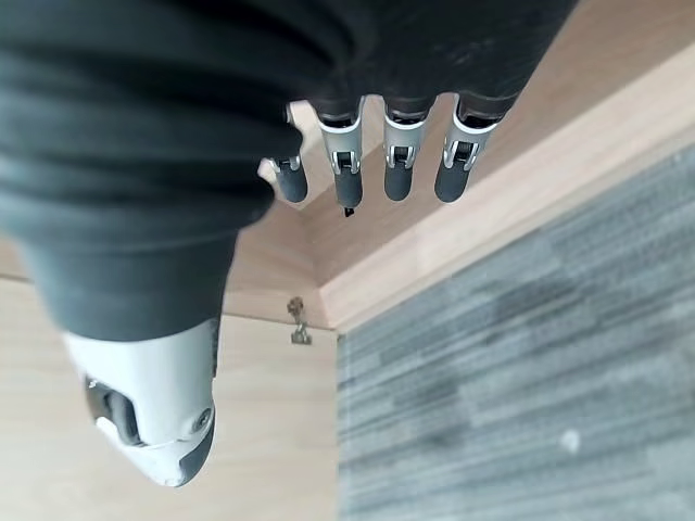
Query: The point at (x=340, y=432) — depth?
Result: About 29.5 inches
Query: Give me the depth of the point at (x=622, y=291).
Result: About 20.6 inches
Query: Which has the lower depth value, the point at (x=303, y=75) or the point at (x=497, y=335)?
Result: The point at (x=303, y=75)
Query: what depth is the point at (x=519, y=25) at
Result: About 2.2 inches
